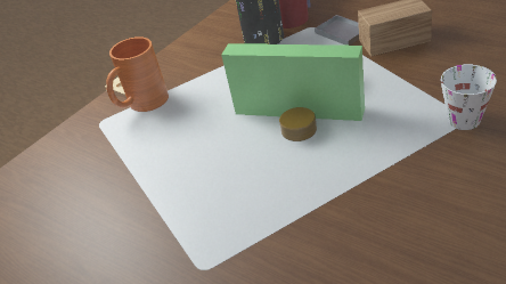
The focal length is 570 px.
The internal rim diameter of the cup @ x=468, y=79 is 2.7 inches.
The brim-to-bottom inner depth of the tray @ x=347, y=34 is 0.3 inches.
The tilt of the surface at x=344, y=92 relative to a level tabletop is 90 deg.
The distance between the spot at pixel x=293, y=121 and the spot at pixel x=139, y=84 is 10.2 inches.
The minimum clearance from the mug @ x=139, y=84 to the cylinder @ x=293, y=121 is 8.7 inches.
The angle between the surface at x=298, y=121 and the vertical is 89 deg.
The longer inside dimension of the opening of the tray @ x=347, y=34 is 3.0 inches.
